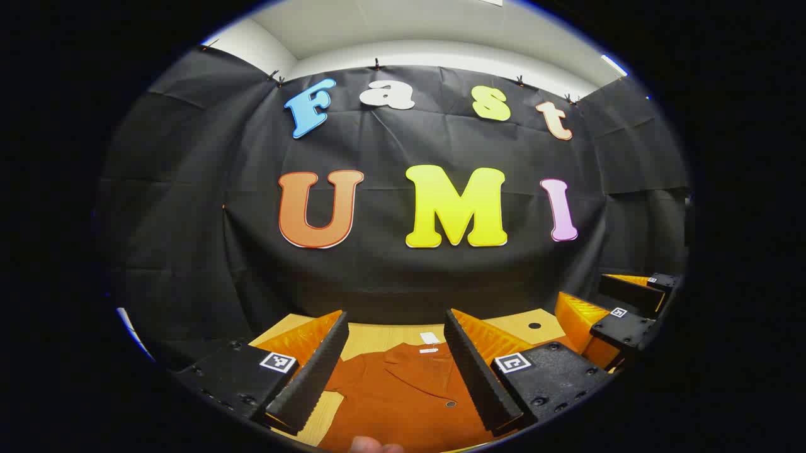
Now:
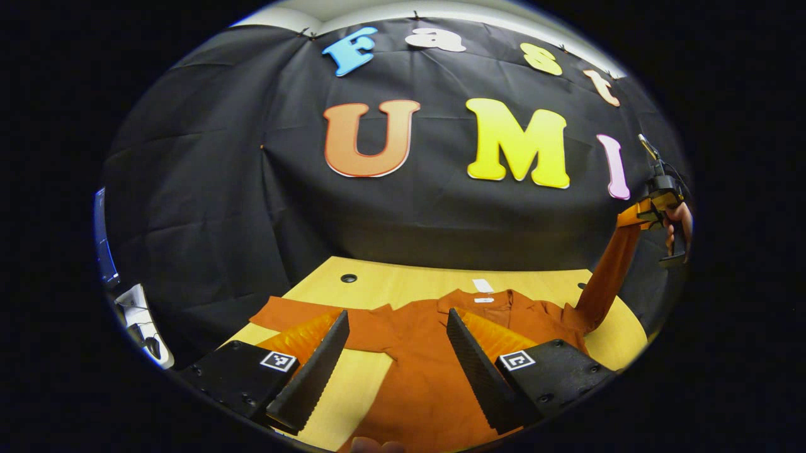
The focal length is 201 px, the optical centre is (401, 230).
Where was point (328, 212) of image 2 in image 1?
[283, 276]
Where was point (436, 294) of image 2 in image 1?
[383, 347]
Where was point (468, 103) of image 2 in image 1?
[408, 172]
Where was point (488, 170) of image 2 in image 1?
[425, 239]
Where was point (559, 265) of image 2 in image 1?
[507, 313]
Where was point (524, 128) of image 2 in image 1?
[460, 192]
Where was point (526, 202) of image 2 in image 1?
[464, 264]
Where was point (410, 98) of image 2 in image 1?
[356, 167]
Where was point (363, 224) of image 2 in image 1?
[314, 288]
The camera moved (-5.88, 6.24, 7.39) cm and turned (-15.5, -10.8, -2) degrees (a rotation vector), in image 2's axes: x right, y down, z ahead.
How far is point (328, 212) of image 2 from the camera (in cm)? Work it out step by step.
In image 1: (283, 276)
Lens distortion: too large to triangulate
Depth ≈ 66.1 cm
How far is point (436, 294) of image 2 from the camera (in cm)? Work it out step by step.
In image 1: (383, 347)
Lens distortion: too large to triangulate
Depth ≈ 53.8 cm
